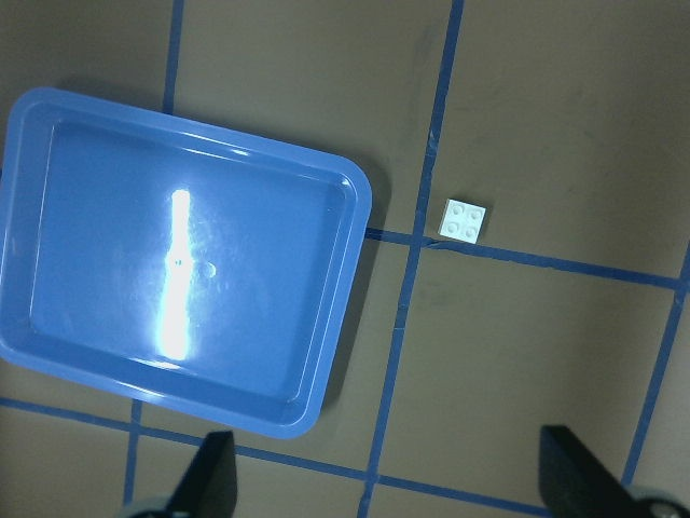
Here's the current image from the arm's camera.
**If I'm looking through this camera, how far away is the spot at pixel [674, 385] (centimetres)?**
45.4

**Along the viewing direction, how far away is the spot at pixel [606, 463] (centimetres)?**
47.1

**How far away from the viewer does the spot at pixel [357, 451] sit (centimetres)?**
49.4

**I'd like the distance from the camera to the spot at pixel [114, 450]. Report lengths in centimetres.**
52.1

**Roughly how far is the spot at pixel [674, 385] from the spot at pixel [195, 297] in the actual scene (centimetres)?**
45.2

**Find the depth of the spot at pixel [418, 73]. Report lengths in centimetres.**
43.5

